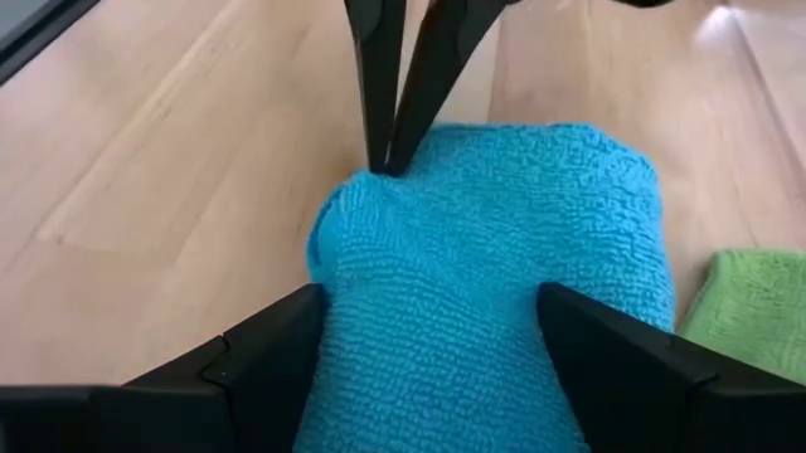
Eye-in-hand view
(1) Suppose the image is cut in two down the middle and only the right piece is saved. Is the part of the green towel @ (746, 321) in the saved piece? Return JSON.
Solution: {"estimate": "yes"}
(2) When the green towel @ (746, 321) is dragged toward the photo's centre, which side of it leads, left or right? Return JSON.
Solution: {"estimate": "left"}
